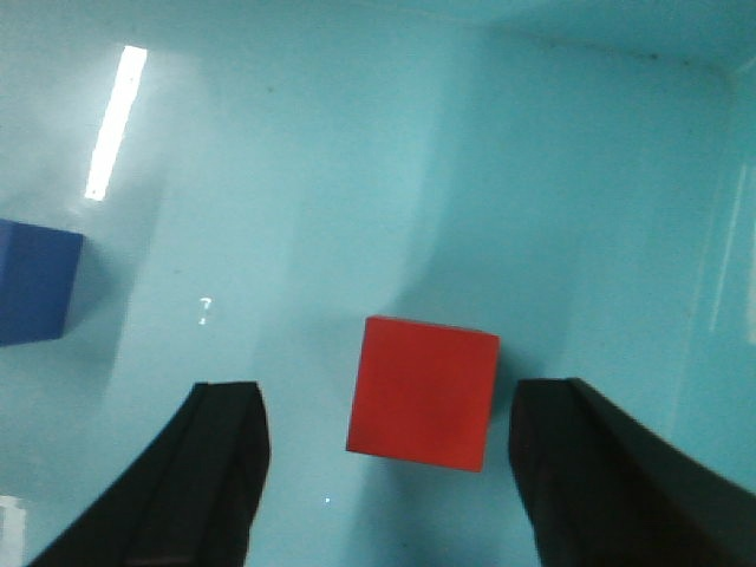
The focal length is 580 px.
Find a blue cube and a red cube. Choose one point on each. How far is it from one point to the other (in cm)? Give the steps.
Blue cube: at (36, 280), depth ~ 17.6 cm
Red cube: at (423, 393), depth ~ 15.8 cm
Difference in the image plane ~ 11.8 cm
Depth difference = 17.6 - 15.8 = 1.8 cm
Distance = sqrt(difference in the image plane**2 + depth difference**2) = sqrt(11.8**2 + 1.8**2) = 11.9 cm
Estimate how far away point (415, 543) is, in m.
0.19
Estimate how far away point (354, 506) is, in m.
0.19
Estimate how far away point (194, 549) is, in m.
0.07
